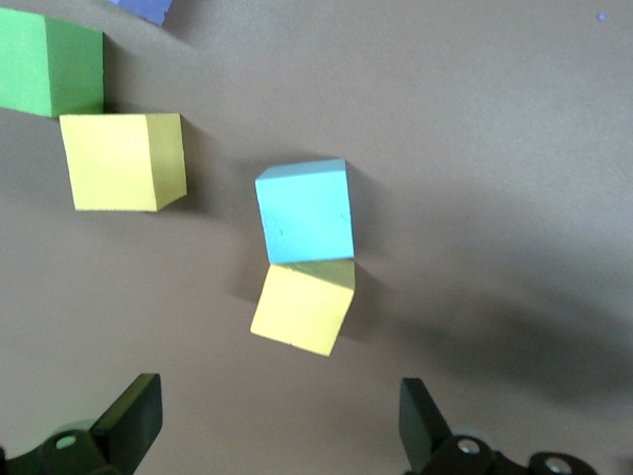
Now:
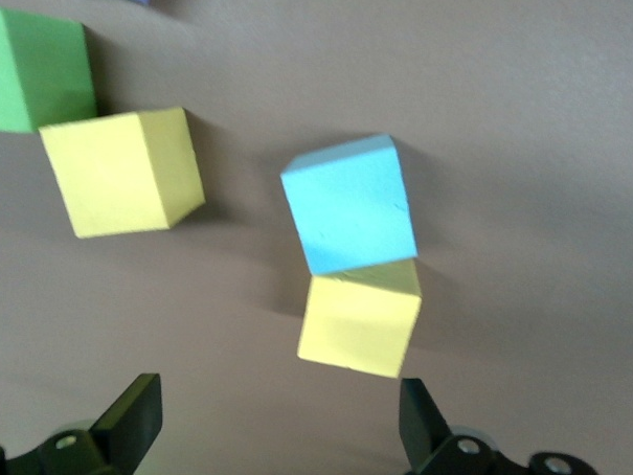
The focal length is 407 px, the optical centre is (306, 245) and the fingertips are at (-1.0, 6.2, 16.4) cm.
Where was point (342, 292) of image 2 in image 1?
[293, 280]
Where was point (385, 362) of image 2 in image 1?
[321, 342]
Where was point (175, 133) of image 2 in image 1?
[171, 134]
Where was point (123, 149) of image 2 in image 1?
[129, 141]
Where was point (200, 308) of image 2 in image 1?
[170, 283]
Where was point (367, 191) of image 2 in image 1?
[321, 202]
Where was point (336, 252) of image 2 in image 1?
[291, 247]
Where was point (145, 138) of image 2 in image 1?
[149, 136]
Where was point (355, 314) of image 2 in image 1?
[301, 299]
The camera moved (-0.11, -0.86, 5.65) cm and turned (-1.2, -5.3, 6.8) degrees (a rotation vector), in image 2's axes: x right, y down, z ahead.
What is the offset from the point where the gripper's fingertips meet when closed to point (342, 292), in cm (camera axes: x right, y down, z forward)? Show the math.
Same point in image 1: (293, 280)
Lens distortion: small
With the camera's turn undone = (293, 280) rotated by (1.2, 5.3, -6.8) degrees = (334, 271)
Parallax in y = 271 − 292 = -21 px
Pixels from centre = 271 − 245 = 26 px
Depth = (focal length × move down − pixels from centre × move ahead) ÷ parallax = (407 × (-0.86) − 26 × 5.65) ÷ (-21) = (-350.02 − 146.9) ÷ (-21) = -496.92 ÷ (-21) = 23.7 cm
Right of the camera = (x − centre x) × depth ÷ focal length = (342 − 306) × 23.7 ÷ 407 = 2.1 cm
Down from the camera = (y − centre y) × depth ÷ focal length = (292 − 245) × 23.7 ÷ 407 = 2.7 cm
From the fingertips = (right, down, depth) − fingertips = (2.1, 2.7, 23.7) − (-1.0, 6.2, 16.4) = (3.1, -3.5, 7.3) cm
Between the fingers? no
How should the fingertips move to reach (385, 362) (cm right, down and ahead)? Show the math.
Same point in image 1: (321, 342)
Lens distortion: small
With the camera's turn undone = (321, 342) rotated by (1.2, 5.3, -6.8) degrees = (370, 329)
Parallax in y = 329 − 362 = -33 px
Pixels from centre = 329 − 245 = 84 px
Depth = (focal length × move down − pixels from centre × move ahead) ÷ parallax = (407 × (-0.86) − 84 × 5.65) ÷ (-33) = (-350.02 − 474.6) ÷ (-33) = -824.62 ÷ (-33) = 25.0 cm
Right of the camera = (x − centre x) × depth ÷ focal length = (385 − 306) × 25.0 ÷ 407 = 4.9 cm
Down from the camera = (y − centre y) × depth ÷ focal length = (362 − 245) × 25.0 ÷ 407 = 7.2 cm
From the fingertips = (right, down, depth) − fingertips = (4.9, 7.2, 25.0) − (-1.0, 6.2, 16.4) = (5.9, 1.0, 8.6) cm
Between the fingers? no
